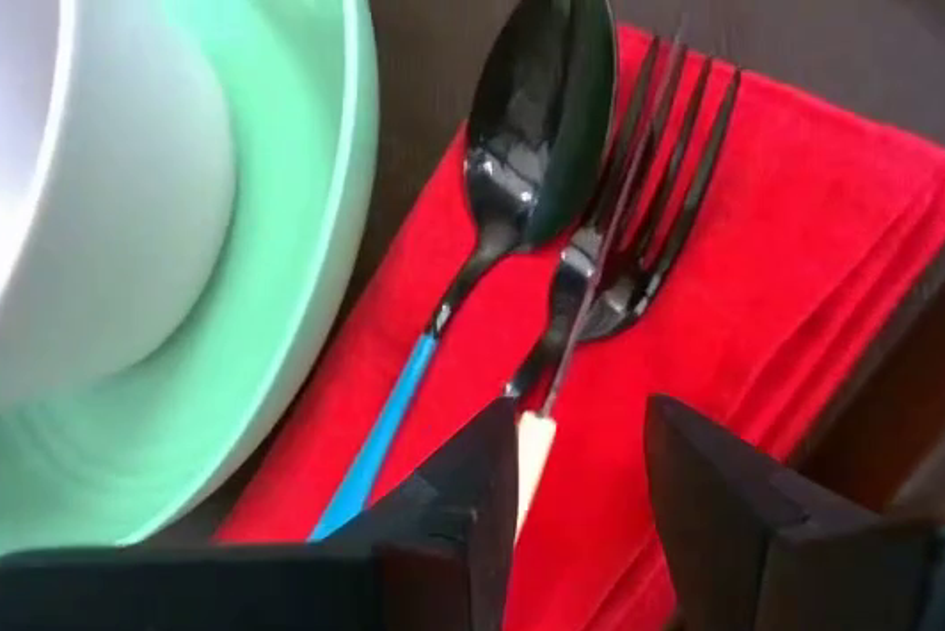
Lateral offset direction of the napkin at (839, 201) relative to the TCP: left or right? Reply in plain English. The lateral correction needed for the napkin at (839, 201) is to the right.
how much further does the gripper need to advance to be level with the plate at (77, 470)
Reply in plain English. The forward distance from the fingertips along the gripper's axis to the plate at (77, 470) is 82 mm.
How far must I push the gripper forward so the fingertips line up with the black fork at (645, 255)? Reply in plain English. Looking down the gripper's axis, the fingertips are behind the black fork at (645, 255) by 36 mm.
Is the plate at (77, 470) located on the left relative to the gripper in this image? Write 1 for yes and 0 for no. 1
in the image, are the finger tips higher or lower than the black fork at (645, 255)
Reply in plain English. In the image, the finger tips appear lower than the black fork at (645, 255).
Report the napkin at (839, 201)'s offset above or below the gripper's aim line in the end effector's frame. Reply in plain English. The TCP, moving up or down in the end effector's frame to center on the napkin at (839, 201), needs to go 38 mm up.
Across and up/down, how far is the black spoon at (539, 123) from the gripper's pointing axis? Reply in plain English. In the gripper's own frame, pointing the fingers straight at the black spoon at (539, 123) calls for a shift of 7 mm left and 52 mm up.
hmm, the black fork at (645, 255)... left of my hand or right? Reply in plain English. In this image, the black fork at (645, 255) sits on the gripper's right.
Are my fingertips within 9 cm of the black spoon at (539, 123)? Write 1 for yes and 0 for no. 1
